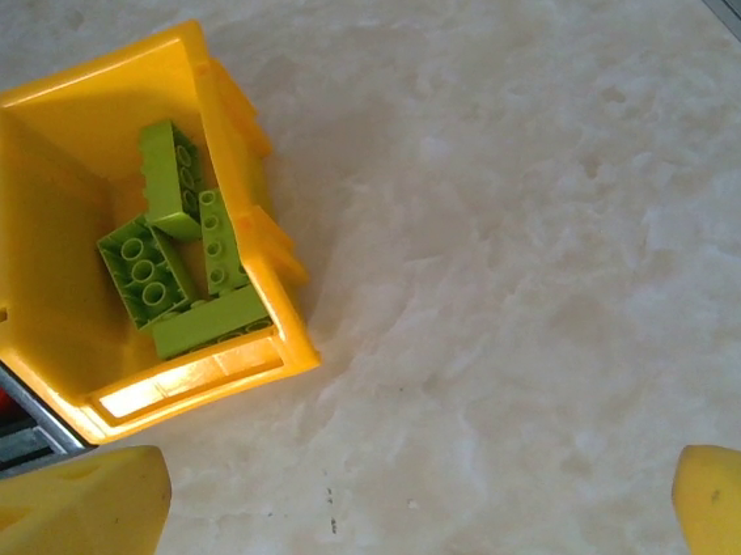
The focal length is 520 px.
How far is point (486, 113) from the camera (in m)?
0.31
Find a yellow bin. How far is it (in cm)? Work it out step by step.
Position in the image: (71, 179)
Edges: (69, 70), (191, 407)
Size in the image = √((191 − 69)² + (407 − 70)²) = 358 px
Real size ≈ 18.2 cm
Distance = focal length × real size / size in the image = 520 × 18.2 / 358 = 26.4 cm
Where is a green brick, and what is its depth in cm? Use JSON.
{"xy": [233, 314], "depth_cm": 25.4}
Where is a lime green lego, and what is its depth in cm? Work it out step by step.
Position in the image: (170, 155)
Edges: (166, 120), (179, 239)
Size in the image = √((179 − 166)² + (239 − 120)²) = 120 px
Real size ≈ 7.0 cm
Distance = focal length × real size / size in the image = 520 × 7.0 / 120 = 30.3 cm
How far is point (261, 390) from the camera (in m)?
0.28
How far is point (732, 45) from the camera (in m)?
0.30
